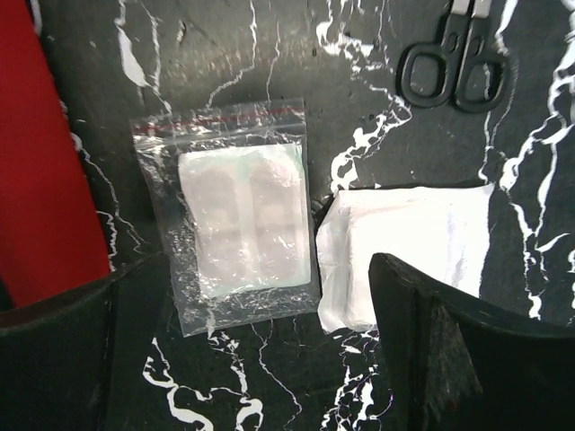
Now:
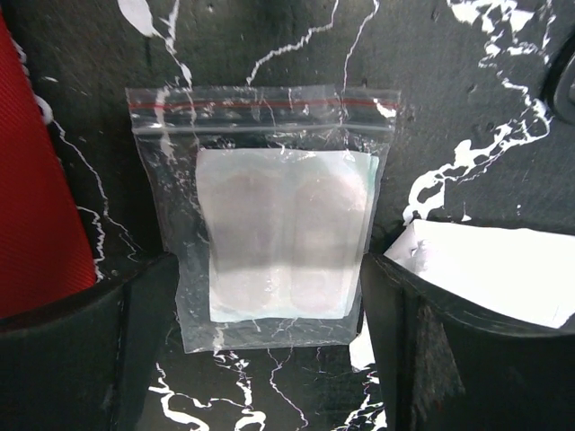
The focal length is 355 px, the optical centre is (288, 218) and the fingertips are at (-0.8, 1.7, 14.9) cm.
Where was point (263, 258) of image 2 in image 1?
[235, 234]
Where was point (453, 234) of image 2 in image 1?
[371, 199]
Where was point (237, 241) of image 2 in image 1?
[213, 222]
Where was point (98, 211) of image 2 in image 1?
[111, 213]
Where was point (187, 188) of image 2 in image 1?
[174, 186]
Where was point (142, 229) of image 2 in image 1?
[143, 224]
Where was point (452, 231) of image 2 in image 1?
[369, 196]
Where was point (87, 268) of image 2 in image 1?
[103, 263]
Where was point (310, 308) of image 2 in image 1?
[278, 276]
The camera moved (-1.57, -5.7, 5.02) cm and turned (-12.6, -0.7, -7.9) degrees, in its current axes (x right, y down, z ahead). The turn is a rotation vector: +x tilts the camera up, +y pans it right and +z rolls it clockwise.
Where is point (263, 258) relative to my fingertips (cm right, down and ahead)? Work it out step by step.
Same point in image 1: (235, 234)
Lens distortion: small
Corrected for the turn = (235, 234) rotated by (12.6, 0.7, 7.9) degrees = (242, 148)
Disparity in y = 148 - 258 = -110 px
Pixels from centre = 148 - 218 = -70 px
Depth = (focal length * move down - pixels from centre * move ahead) / disparity = (355 * (-5.7) - (-70) * 5.02) / (-110) = (-2023.5 - (-351.4)) / (-110) = -1672.1 / (-110) = 15.2 cm
Right of the camera = (x - centre x) * depth / focal length = (263 - 288) * 15.2 / 355 = -1.1 cm
Down from the camera = (y - centre y) * depth / focal length = (258 - 218) * 15.2 / 355 = 1.7 cm
Offset = (right, down, depth) - fingertips = (-1.1, 1.7, 15.2) - (-0.8, 1.7, 14.9) = (-0.3, 0.0, 0.3) cm
Would the fingertips close on that exact spot? yes
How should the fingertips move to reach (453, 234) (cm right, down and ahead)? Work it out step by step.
Same point in image 1: (371, 199)
Lens distortion: small
Corrected for the turn = (371, 199) rotated by (12.6, 0.7, 7.9) degrees = (386, 131)
Disparity in y = 131 - 234 = -103 px
Pixels from centre = 131 - 218 = -87 px
Depth = (focal length * move down - pixels from centre * move ahead) / disparity = (355 * (-5.7) - (-87) * 5.02) / (-103) = (-2023.5 - (-436.74)) / (-103) = -1586.76 / (-103) = 15.4 cm
Right of the camera = (x - centre x) * depth / focal length = (453 - 288) * 15.4 / 355 = 7.2 cm
Down from the camera = (y - centre y) * depth / focal length = (234 - 218) * 15.4 / 355 = 0.7 cm
Offset = (right, down, depth) - fingertips = (7.2, 0.7, 15.4) - (-0.8, 1.7, 14.9) = (8.0, -1.0, 0.5) cm
Would the fingertips close on that exact spot? no
